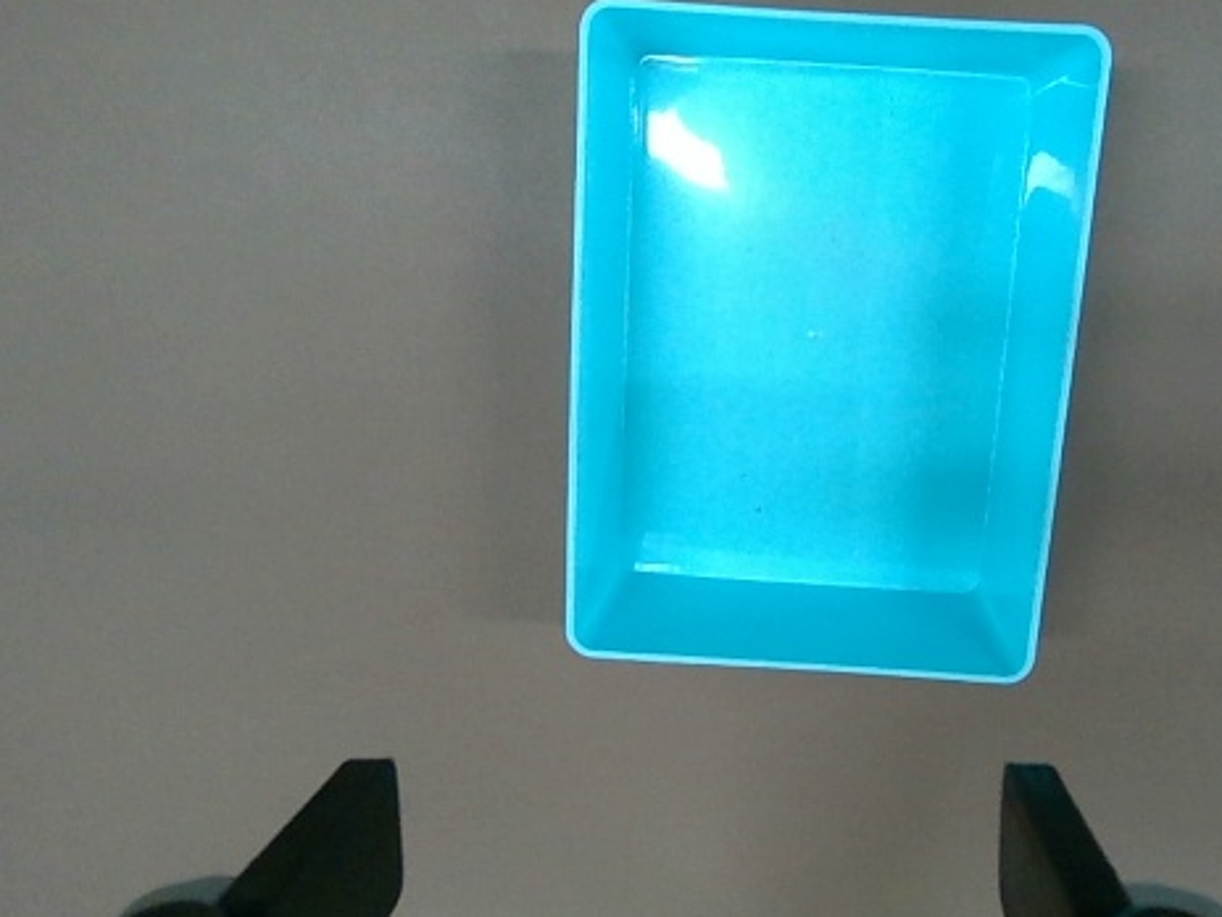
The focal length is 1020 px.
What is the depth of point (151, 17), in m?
0.560
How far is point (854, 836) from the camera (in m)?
0.657
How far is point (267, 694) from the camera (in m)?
0.642
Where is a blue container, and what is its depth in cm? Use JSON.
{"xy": [823, 346], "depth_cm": 59.2}
